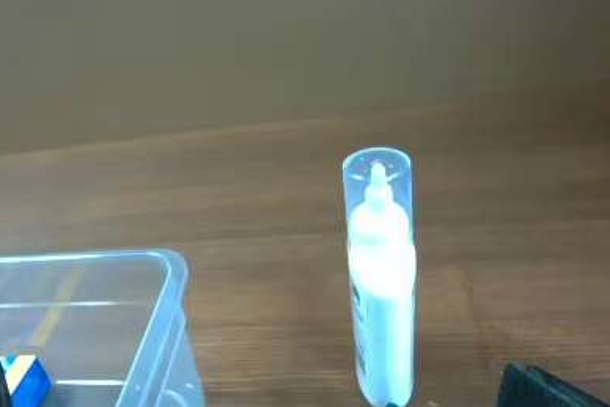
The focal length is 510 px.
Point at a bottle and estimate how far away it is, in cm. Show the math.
Position in the image: (378, 167)
Endpoints: (351, 279), (414, 276)
Size in pixels = sqrt((414 - 351)^2 + (279 - 276)^2) = 63 px
Real size: about 2.7 cm
Depth = focal length * real size / size in pixels = 510 * 2.7 / 63 = 21.9 cm
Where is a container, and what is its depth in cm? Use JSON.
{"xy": [85, 310], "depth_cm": 29.2}
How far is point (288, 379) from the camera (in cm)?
30.2
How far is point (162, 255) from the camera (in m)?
0.259
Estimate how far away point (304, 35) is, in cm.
55.3
